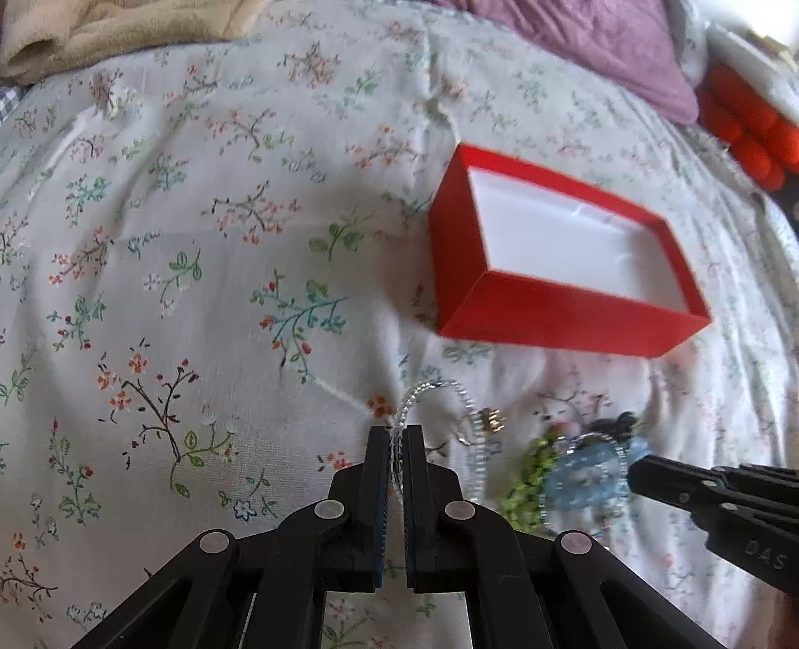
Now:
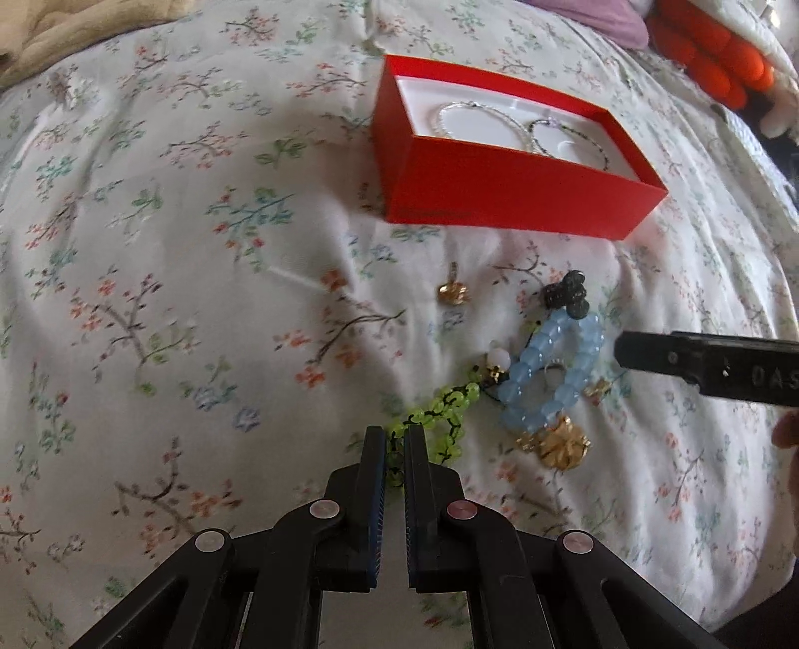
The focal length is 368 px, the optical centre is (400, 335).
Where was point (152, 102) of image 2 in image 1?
[198, 138]
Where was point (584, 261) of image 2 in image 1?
[621, 388]
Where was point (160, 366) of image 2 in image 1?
[197, 469]
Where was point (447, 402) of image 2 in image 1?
hidden
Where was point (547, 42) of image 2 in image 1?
[606, 120]
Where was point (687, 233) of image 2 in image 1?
[717, 345]
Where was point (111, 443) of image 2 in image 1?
[141, 530]
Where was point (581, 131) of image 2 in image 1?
[636, 240]
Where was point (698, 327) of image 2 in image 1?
[712, 448]
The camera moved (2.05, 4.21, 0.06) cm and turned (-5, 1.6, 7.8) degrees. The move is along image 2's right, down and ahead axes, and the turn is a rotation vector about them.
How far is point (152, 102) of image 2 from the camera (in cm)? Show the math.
Same point in image 1: (198, 138)
Lens distortion: too large to triangulate
Depth by eye ~ 19.6 cm
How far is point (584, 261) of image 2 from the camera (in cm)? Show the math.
Same point in image 1: (621, 388)
Lens distortion: too large to triangulate
Depth by eye ~ 20.8 cm
